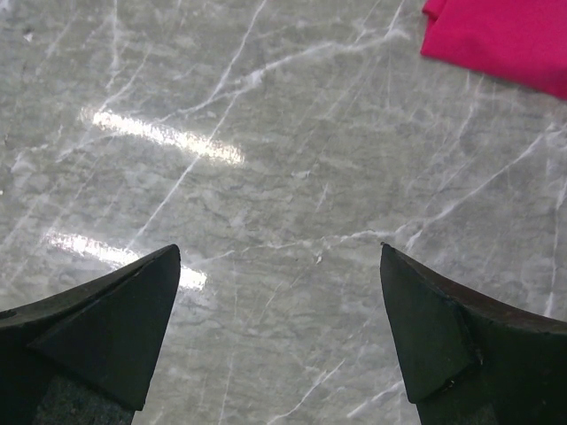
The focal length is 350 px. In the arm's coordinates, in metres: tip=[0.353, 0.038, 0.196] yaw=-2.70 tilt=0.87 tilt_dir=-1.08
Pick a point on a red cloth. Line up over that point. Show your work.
Red cloth: at (512, 40)
Where the gripper would land: (298, 228)
Offset right in the picture ~ 0.185 m
Offset up in the picture ~ 0.164 m
Picture right, in the arm's axes = (cos(yaw), sin(yaw)) = (cos(-2.70), sin(-2.70)) = (-0.904, -0.427)
Picture up, in the arm's axes = (-sin(yaw), cos(yaw)) = (0.427, -0.904)
Move = offset right * picture right + offset up * picture up = 0.185 * (-0.904, -0.427) + 0.164 * (0.427, -0.904) = (-0.097, -0.227) m
New position = tip + move = (0.353, 0.038) + (-0.097, -0.227) = (0.256, -0.189) m
Length of the move = sqrt((-0.097)**2 + (-0.227)**2) = 0.247 m
Lined up to begin with (within 0.02 m)? 0.247 >= 0.02, so no
